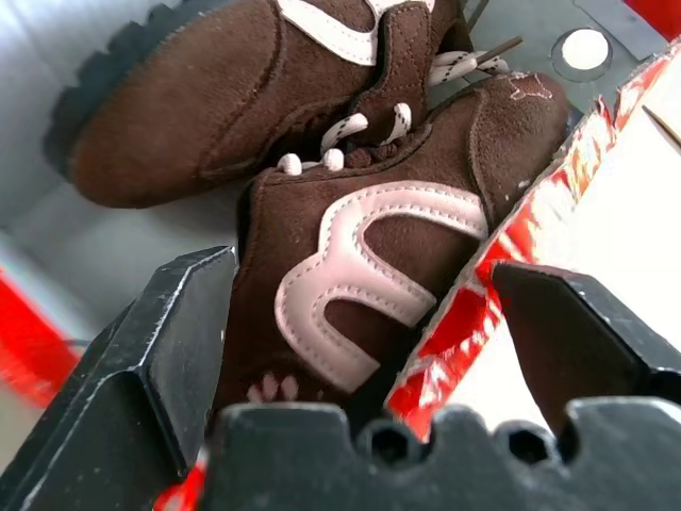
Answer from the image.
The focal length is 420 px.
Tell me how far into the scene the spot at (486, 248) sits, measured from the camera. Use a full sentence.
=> The range from the camera to the spot at (486, 248) is 11.0 centimetres.
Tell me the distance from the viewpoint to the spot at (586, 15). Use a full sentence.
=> The depth of the spot at (586, 15) is 17.0 centimetres.
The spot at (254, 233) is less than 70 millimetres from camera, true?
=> nope
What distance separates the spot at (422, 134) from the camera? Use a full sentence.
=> The z-distance from the camera to the spot at (422, 134) is 13.4 centimetres.
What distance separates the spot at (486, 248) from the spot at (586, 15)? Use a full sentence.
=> Taking depth into account, the spot at (486, 248) and the spot at (586, 15) are 13.0 centimetres apart.
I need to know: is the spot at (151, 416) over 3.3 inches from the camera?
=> nope
